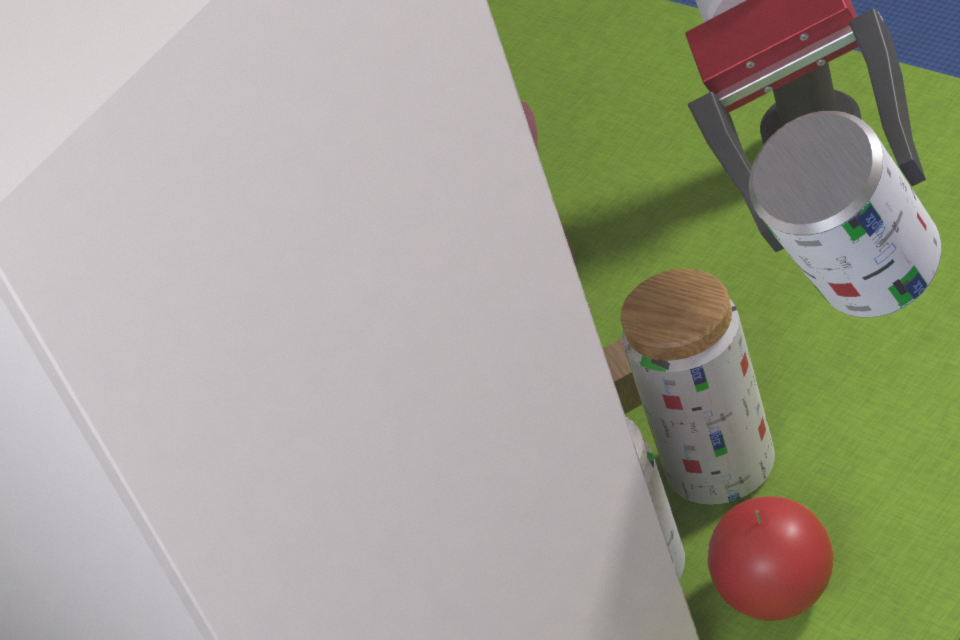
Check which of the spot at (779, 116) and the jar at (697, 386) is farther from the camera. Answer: The spot at (779, 116)
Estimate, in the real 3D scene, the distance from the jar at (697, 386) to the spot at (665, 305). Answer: Approx. 0.05 metres
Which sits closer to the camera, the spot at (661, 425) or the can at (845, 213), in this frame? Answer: The can at (845, 213)
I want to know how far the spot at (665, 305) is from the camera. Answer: Approx. 1.31 metres
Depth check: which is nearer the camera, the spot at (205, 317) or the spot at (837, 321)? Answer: The spot at (205, 317)
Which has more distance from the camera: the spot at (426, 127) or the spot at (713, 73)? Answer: The spot at (713, 73)
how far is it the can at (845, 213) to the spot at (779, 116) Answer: Approx. 0.47 metres
